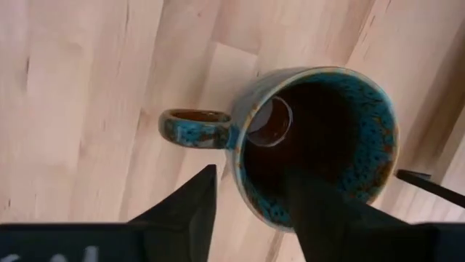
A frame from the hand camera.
In the wrist camera image, what side-to-side and up-down translation aligns the tool tip with the dark speckled mug in centimetres? Roughly is fine. Answer in JSON. Count right and down as positive. -> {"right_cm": -3, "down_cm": -2}
Could you estimate how far the dark speckled mug is from the camera in centimetres? Roughly is fine. Answer in JSON. -> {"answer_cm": 12}
